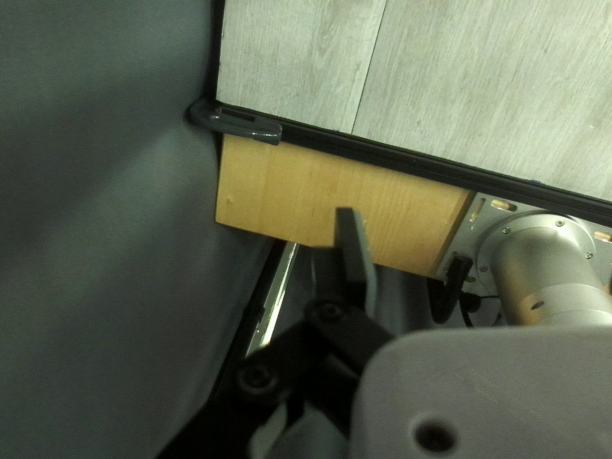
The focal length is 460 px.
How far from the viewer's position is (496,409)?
6.8 centimetres

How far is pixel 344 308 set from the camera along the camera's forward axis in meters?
0.107

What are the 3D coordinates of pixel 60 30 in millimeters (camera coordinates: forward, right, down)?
(291, -157, -127)

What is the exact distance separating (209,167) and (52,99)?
258 millimetres

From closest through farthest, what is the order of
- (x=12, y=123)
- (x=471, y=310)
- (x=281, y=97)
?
(x=12, y=123)
(x=281, y=97)
(x=471, y=310)

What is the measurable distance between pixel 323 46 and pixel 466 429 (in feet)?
1.480

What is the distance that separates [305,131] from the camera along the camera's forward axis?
49.9 centimetres

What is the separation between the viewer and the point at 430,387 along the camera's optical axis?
0.072 meters

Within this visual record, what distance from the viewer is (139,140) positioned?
39.6 cm

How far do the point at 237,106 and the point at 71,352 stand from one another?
0.298 metres

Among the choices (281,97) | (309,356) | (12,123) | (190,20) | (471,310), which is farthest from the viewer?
(471,310)

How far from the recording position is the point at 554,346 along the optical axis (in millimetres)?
78

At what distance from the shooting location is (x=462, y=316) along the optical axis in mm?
597

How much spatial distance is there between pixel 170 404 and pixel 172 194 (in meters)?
0.232

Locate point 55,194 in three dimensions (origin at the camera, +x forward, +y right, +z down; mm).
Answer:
(304, -167, -24)

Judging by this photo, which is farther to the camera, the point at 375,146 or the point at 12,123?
the point at 375,146

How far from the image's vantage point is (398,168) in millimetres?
505

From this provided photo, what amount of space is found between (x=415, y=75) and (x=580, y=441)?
1.466 ft

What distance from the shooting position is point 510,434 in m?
0.065

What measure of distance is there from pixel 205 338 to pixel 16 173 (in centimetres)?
35.7

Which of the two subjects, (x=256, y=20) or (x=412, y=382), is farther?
(x=256, y=20)

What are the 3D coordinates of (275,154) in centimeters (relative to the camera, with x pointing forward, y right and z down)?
(53.0, -3.5, -8.7)

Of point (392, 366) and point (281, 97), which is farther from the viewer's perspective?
point (281, 97)
